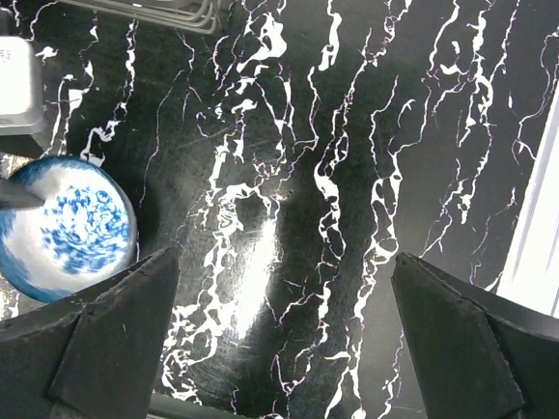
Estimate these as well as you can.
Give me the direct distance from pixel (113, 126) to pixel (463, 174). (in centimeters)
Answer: The distance is about 32 centimeters.
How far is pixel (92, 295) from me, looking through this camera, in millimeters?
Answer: It's roughly 99 millimeters from the lens.
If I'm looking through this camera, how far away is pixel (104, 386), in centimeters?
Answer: Roughly 9 centimeters.
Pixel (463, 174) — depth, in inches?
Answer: Pixel (463, 174) sits about 13 inches away.
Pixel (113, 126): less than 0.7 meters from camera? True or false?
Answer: true
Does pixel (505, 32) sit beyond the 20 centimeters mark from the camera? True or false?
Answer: true
